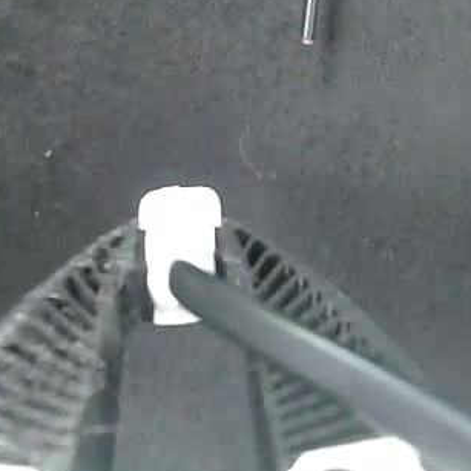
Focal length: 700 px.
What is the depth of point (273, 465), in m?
0.084
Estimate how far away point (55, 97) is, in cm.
18.3
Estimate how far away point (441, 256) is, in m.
0.182
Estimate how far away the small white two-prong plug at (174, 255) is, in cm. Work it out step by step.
Actual size: about 1.2 cm
Edge pixels: (144, 255), (214, 255)
Apparent size = 214 - 144 = 70 px
Distance = focal length * actual size / apparent size = 700 * 1.2 / 70 = 12.0 cm
